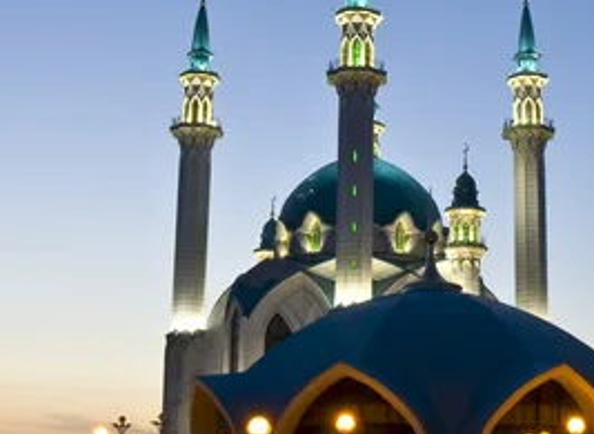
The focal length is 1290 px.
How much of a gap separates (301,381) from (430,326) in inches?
212

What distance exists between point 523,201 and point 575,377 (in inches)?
920

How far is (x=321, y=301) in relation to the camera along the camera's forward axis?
68.8m

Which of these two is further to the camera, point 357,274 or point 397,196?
point 397,196

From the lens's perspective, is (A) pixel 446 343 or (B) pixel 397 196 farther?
(B) pixel 397 196

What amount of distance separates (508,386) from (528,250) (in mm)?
23757

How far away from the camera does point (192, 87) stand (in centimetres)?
7369

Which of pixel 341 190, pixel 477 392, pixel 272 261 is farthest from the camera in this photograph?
pixel 272 261

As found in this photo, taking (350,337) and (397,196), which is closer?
(350,337)

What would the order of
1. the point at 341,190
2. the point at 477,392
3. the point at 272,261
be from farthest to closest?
the point at 272,261, the point at 341,190, the point at 477,392

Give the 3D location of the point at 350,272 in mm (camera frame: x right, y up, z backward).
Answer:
(2589, -2693, -62486)

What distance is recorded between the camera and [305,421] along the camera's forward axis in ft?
164

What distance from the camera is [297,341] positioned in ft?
172

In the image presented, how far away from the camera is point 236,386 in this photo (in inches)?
2020

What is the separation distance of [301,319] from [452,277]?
45.2 feet

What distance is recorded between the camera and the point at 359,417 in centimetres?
4902

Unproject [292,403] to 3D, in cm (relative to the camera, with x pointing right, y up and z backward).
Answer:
(-15, -700, -4864)

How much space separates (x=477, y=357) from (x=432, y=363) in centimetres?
170

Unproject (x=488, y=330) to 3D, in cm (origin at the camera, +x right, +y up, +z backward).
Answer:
(733, -436, -4926)

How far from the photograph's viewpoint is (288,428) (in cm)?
4945

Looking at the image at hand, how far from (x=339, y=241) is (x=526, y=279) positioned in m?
12.4

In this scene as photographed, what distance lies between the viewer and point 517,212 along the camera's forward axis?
70.5 meters

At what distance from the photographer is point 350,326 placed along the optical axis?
50830 millimetres
